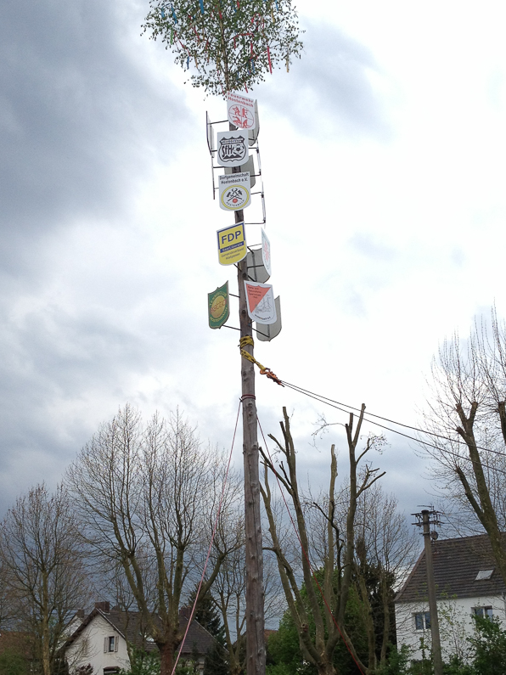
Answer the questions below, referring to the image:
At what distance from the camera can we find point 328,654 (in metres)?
24.3

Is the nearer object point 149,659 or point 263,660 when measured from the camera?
point 263,660

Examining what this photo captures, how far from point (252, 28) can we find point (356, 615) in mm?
33309

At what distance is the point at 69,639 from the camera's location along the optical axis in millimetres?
45674

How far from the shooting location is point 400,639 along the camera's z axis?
41396 mm

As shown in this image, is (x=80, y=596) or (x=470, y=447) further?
(x=80, y=596)

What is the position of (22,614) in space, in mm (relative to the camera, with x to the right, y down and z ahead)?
(-11389, 13697, 38101)

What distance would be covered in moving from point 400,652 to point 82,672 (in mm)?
21631

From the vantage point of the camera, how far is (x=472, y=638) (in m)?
29.1

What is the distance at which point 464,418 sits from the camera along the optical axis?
72.9 feet

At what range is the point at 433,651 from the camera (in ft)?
95.9

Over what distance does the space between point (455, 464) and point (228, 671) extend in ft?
89.9

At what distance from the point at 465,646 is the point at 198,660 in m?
20.1

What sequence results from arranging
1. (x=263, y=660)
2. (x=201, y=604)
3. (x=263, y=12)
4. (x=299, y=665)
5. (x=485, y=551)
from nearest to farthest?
(x=263, y=660)
(x=263, y=12)
(x=485, y=551)
(x=299, y=665)
(x=201, y=604)

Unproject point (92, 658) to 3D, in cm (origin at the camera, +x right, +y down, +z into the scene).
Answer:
(-1110, 2228, 5337)

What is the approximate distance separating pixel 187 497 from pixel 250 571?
2259 cm

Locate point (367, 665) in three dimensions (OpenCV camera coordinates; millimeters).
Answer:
(5669, 16291, 38180)

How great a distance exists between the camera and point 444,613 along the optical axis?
36139mm

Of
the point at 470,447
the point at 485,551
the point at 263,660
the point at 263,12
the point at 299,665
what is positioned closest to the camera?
the point at 263,660

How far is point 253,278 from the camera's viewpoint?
11.5 m

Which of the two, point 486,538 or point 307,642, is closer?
point 307,642

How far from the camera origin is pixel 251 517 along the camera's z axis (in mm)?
9979

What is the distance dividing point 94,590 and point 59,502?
7336 millimetres
